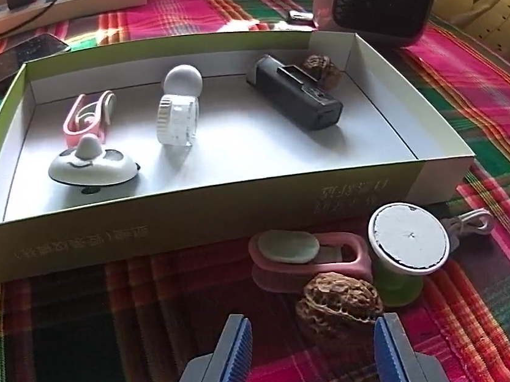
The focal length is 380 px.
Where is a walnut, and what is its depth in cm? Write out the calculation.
Position in the image: (337, 310)
Endpoints: (327, 349), (348, 276)
Size in the image = √((348 − 327)² + (349 − 276)²) = 76 px
True size ≈ 2.7 cm
Distance from the camera = focal length × true size / size in the image = 380 × 2.7 / 76 = 13.5 cm
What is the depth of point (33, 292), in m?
0.13
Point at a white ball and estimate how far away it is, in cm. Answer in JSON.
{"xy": [183, 81], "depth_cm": 20.3}
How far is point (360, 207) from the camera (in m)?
0.18
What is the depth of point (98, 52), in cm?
19.4
